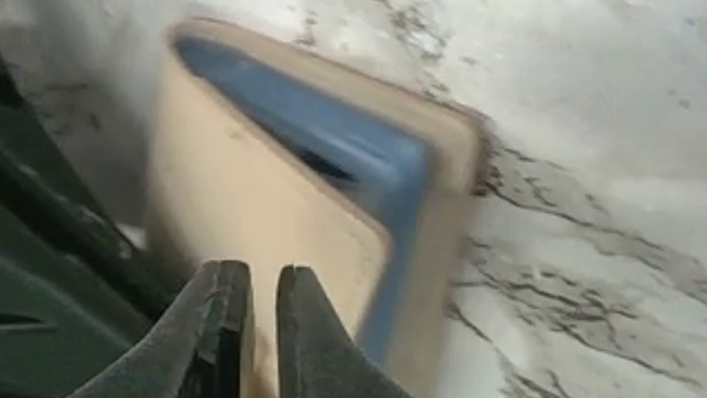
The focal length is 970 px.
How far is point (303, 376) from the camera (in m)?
0.096
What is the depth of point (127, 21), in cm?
23.9
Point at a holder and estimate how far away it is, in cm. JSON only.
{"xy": [294, 192], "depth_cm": 18.8}
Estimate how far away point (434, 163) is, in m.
0.193
